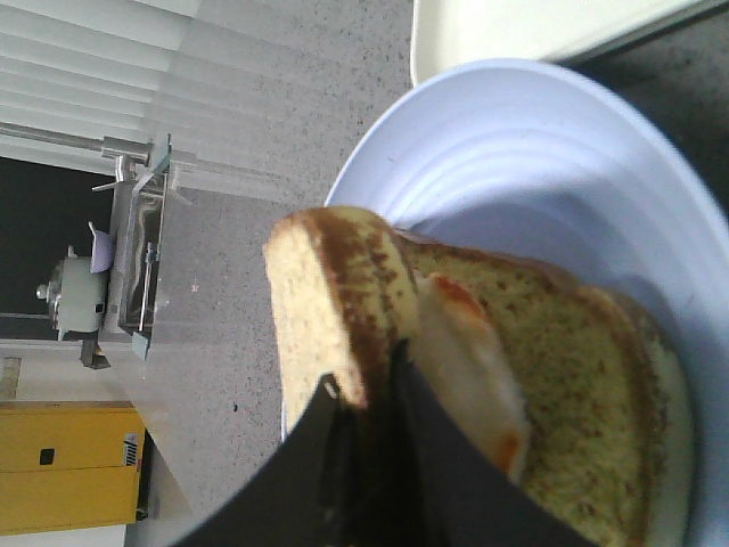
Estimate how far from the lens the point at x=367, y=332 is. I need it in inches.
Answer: In this image, the depth of the point at x=367, y=332 is roughly 4.0 in.
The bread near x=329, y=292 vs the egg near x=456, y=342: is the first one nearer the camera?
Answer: Yes.
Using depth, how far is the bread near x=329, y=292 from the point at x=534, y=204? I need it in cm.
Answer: The segment joining the bread near x=329, y=292 and the point at x=534, y=204 has a length of 10.6 cm.
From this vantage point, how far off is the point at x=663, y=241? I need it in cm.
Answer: The depth of the point at x=663, y=241 is 13.3 cm.
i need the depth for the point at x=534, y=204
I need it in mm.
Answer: The point at x=534, y=204 appears at a camera distance of 186 mm.
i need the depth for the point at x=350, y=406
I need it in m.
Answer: The estimated depth of the point at x=350, y=406 from the camera is 0.098 m.
